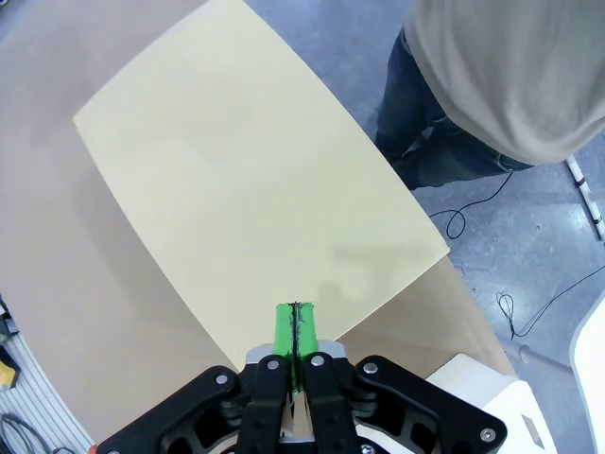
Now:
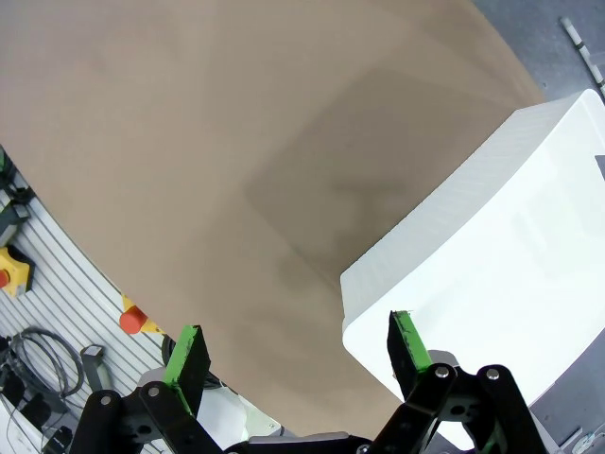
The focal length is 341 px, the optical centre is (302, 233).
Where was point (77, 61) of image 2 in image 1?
[59, 241]
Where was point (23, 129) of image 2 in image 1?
[13, 279]
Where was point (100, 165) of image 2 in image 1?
[77, 343]
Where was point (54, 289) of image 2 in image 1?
[33, 393]
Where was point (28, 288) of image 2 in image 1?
[12, 387]
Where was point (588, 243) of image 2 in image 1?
out of view
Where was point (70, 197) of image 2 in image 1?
[51, 356]
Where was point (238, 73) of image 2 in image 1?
hidden
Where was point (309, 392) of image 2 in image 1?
out of view
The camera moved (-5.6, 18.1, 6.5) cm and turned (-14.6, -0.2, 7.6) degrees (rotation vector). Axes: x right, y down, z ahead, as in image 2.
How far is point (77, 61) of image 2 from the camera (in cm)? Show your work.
In image 1: (59, 241)
Lens distortion: too large to triangulate
Depth: about 33.7 cm
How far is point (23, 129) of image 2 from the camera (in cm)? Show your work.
In image 1: (13, 279)
Lens distortion: too large to triangulate
Depth: about 35.7 cm
